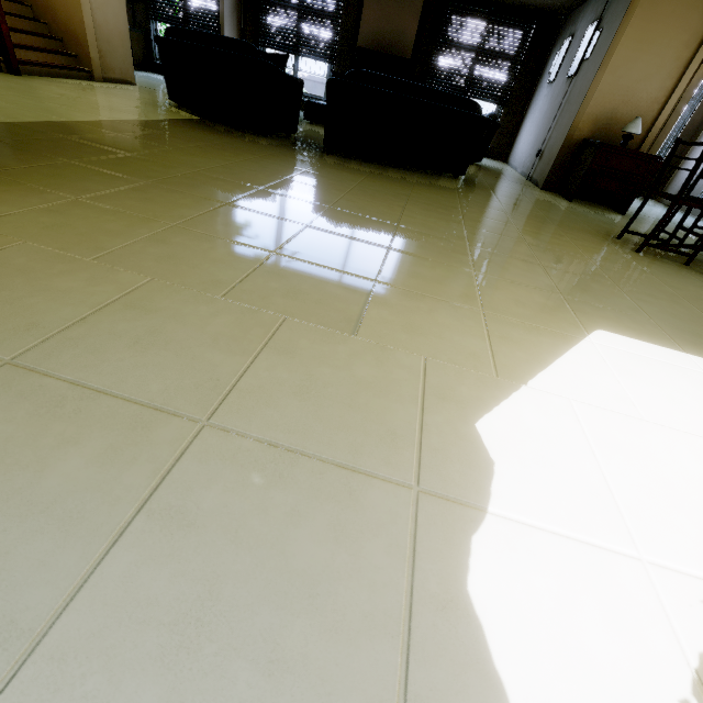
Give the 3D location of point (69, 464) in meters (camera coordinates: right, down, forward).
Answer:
(-0.54, 0.21, 0.67)

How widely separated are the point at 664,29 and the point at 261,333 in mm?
7027

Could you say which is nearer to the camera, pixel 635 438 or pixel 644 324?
pixel 635 438

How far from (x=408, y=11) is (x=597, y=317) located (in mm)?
9623

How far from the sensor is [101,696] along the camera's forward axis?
44 cm

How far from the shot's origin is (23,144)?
7.25 ft

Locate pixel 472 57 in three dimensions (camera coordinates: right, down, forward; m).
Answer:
(2.81, -6.79, 8.12)

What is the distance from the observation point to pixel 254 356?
102 centimetres

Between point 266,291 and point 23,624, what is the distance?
3.46ft

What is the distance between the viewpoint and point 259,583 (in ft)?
1.89

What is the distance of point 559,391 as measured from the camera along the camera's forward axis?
1194 millimetres

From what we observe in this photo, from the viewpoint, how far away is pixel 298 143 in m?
4.60

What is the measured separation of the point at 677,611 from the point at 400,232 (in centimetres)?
210

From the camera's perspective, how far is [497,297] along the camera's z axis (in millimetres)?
1753

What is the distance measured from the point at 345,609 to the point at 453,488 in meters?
0.35

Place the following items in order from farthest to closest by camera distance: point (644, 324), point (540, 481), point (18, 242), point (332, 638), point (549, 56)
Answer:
point (549, 56) → point (644, 324) → point (18, 242) → point (540, 481) → point (332, 638)

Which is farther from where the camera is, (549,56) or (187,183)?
(549,56)

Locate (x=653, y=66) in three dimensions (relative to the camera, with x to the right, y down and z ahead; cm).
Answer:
(416, -393, 485)

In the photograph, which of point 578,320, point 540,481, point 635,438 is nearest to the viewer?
point 540,481

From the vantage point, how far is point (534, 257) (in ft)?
8.10

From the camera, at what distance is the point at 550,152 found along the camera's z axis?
5.94 metres

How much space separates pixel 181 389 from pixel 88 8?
7436 millimetres

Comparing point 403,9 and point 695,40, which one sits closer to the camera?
point 695,40
